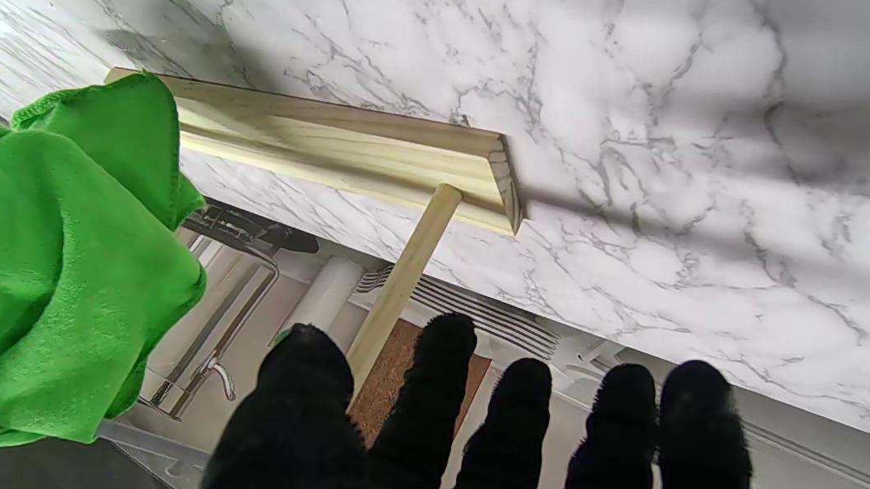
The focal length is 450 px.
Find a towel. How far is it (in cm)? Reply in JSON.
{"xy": [48, 256], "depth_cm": 22.0}
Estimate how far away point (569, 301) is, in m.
0.388
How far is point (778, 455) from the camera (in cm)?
42.8
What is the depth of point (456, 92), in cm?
20.1
